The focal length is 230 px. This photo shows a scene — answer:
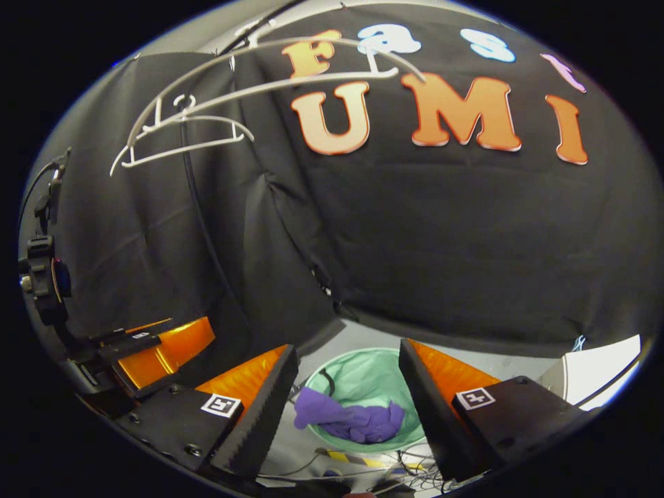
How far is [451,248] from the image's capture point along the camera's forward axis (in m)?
0.76

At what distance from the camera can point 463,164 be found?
588 millimetres

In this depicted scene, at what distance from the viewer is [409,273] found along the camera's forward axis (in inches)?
36.17

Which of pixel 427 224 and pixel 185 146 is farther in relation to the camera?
pixel 427 224

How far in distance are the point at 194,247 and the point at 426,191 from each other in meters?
0.89

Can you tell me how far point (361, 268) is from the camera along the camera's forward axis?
41.39 inches

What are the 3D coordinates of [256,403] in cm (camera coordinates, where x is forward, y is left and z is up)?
(7.5, 3.6, -8.2)

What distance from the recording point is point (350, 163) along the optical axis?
31.68 inches

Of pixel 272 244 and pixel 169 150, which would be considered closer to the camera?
pixel 169 150

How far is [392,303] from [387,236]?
42.3 cm

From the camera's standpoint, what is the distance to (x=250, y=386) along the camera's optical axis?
0.09 m

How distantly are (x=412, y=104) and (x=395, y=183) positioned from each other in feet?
1.13

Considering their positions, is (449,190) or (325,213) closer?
(449,190)

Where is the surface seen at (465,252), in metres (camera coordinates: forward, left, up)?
(0.736, -0.510, -0.014)

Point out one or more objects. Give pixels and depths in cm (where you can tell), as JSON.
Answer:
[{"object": "yellow-black strip", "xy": [373, 462]}, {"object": "hamper", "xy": [373, 377], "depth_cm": 63.2}, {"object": "white panel", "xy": [601, 373]}]

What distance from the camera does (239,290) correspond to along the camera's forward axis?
927mm

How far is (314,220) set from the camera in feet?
3.54

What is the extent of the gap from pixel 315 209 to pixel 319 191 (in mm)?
129
